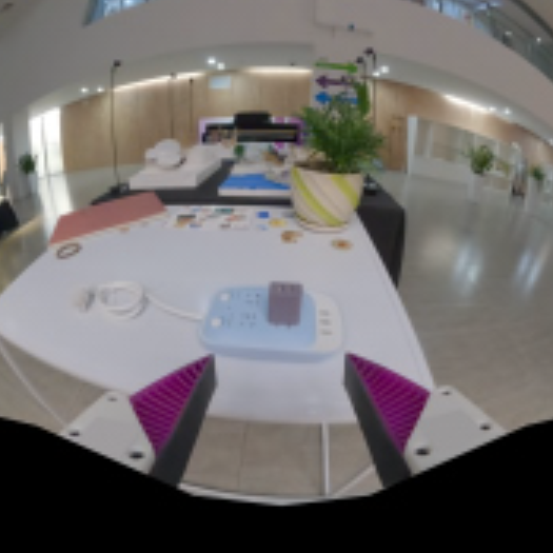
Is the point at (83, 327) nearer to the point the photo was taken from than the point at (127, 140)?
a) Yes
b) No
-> a
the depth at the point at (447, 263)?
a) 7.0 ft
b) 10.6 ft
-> a
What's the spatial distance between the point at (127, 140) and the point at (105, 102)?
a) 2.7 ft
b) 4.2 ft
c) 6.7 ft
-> b
